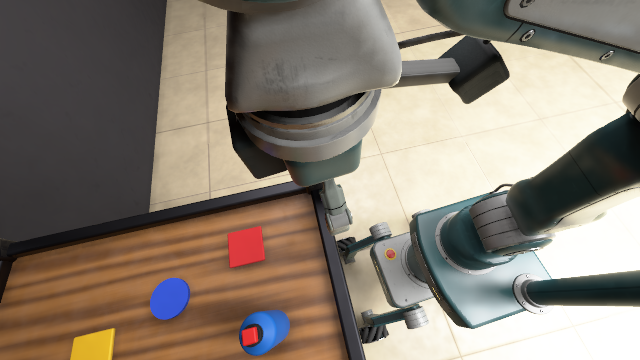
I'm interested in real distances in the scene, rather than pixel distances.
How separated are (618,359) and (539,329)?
0.341 metres

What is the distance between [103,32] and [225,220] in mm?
1780

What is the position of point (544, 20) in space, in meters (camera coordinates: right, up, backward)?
(0.066, 0.047, -0.075)

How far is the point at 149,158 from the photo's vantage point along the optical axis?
5.864 feet

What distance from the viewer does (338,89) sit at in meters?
0.083

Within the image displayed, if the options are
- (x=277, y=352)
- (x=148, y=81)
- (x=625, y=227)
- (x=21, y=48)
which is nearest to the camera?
(x=277, y=352)

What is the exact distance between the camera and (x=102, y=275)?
0.639 meters

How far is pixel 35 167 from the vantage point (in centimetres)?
101.3

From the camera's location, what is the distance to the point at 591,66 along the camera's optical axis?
6.651ft

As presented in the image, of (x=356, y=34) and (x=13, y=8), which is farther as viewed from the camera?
(x=13, y=8)

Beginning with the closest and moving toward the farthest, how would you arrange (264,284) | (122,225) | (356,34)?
(356,34)
(264,284)
(122,225)

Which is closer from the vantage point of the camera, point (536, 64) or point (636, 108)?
point (636, 108)

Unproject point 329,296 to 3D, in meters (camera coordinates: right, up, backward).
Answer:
(0.022, -0.274, -0.593)

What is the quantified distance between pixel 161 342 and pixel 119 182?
1238 millimetres

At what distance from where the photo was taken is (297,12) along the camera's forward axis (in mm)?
61

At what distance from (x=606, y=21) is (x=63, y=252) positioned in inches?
39.41

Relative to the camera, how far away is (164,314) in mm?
583

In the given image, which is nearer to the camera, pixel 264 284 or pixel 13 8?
pixel 264 284

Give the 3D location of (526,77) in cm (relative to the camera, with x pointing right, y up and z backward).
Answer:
(164.5, 81.7, -200.9)

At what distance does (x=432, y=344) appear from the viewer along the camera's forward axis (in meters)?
1.264

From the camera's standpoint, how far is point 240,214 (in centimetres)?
69.3

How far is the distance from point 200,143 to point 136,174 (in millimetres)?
455

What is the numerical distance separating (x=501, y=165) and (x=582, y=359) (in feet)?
3.504
